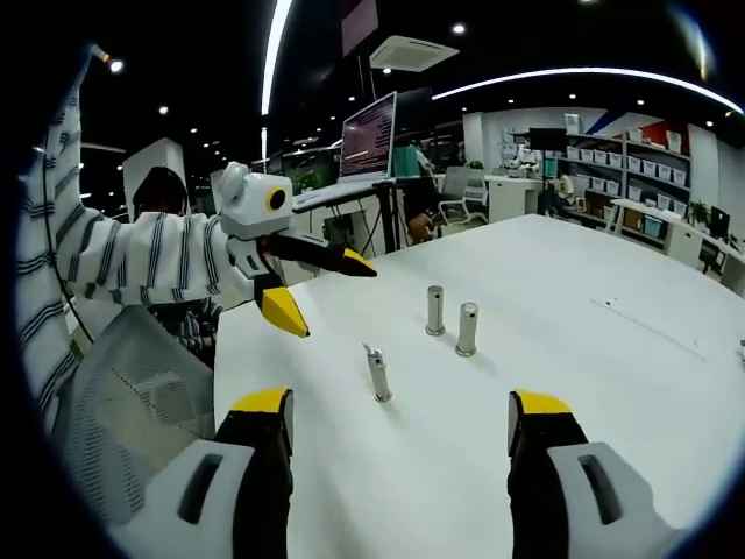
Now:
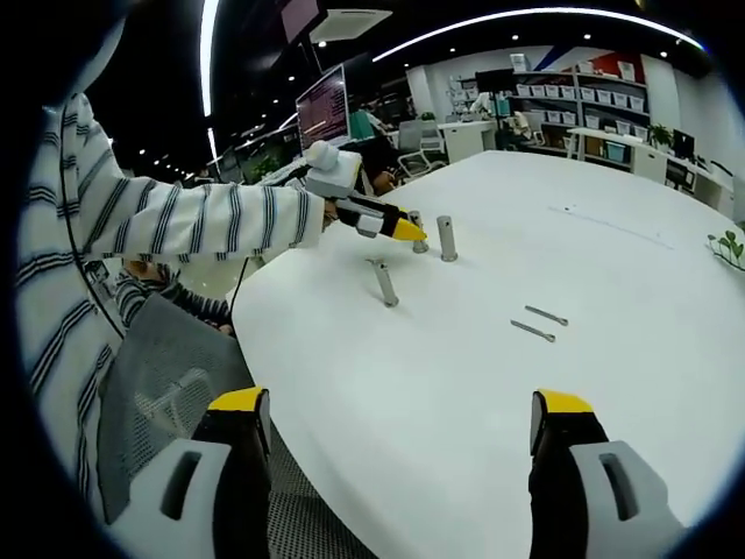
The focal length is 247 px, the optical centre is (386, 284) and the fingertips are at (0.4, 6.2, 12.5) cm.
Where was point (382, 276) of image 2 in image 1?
[376, 371]
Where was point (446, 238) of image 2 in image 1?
[467, 330]
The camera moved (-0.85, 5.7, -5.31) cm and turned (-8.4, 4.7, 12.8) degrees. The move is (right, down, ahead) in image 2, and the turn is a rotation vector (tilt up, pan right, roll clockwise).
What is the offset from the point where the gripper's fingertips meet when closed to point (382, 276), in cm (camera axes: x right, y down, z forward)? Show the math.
Match in image 1: (376, 371)
Lens distortion: small
Without the rotation = (376, 371) rotated by (8.4, -4.7, -12.8) degrees = (371, 335)
Parallax in y = 335 - 276 = 59 px
Pixels from centre = 335 - 284 = 51 px
Depth = (focal length * move down - pixels from centre * move ahead) / parallax = (247 * 5.7 - 51 * (-5.31)) / 59 = (1407.9 - (-270.81)) / 59 = 1678.71 / 59 = 28.5 cm
Right of the camera = (x - centre x) * depth / focal length = (382 - 386) * 28.5 / 247 = -0.5 cm
Down from the camera = (y - centre y) * depth / focal length = (276 - 284) * 28.5 / 247 = -0.9 cm
From the fingertips = (right, down, depth) - fingertips = (-0.5, -0.9, 28.5) - (0.4, 6.2, 12.5) = (-0.9, -7.1, 16.0) cm
Between the fingers? no
